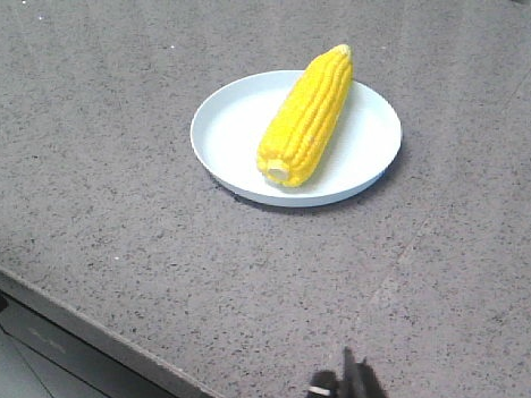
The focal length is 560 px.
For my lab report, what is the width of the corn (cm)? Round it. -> around 5 cm
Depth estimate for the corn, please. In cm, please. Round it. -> around 47 cm
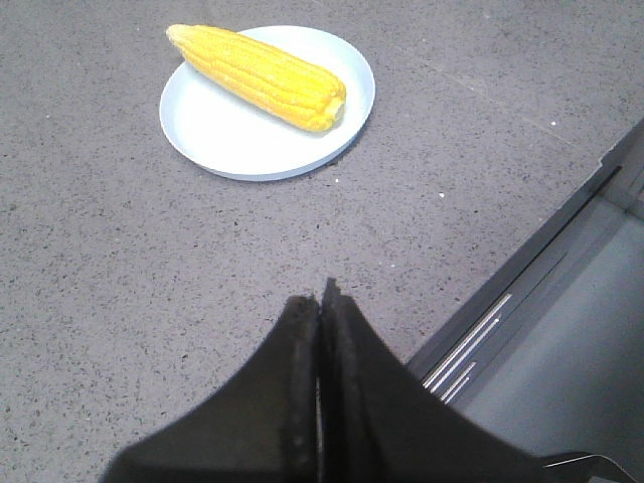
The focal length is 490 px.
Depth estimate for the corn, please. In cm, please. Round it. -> around 39 cm
